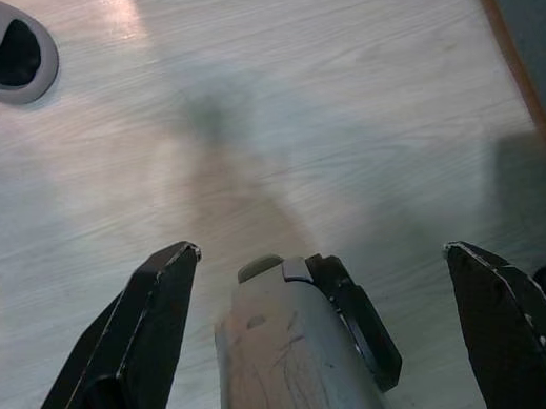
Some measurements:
By my estimate, pixel (x=143, y=77) is 54.0 cm from the camera.
The estimated distance from pixel (x=56, y=258) to pixel (x=296, y=384) is 45.3 cm.
The camera is separated from pixel (x=282, y=35) by 54.8 cm.
Along the camera's viewing axis, pixel (x=56, y=258) is 51.9 cm out.
From the lens, pixel (x=177, y=74) is about 54.1 cm away.
The distance of pixel (x=332, y=32) from pixel (x=177, y=74) is about 21.0 cm.
The real-world distance between pixel (x=143, y=77) and pixel (x=98, y=11) is approximately 10.6 cm.
